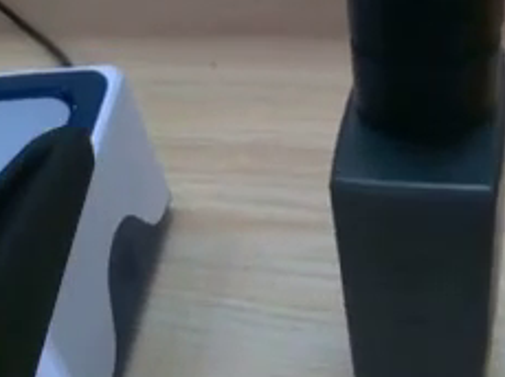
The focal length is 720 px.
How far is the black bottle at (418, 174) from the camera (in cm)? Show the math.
Physical size ≈ 3.4 cm
Edges: (333, 169), (501, 179)
Size in pixels = √((501 − 333)² + (179 − 169)²) = 168 px
Depth = focal length × physical size ÷ size in pixels = 720 × 3.4 ÷ 168 = 14.6 cm
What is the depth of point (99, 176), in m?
0.230
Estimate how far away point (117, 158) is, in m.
0.243
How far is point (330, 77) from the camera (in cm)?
36.0
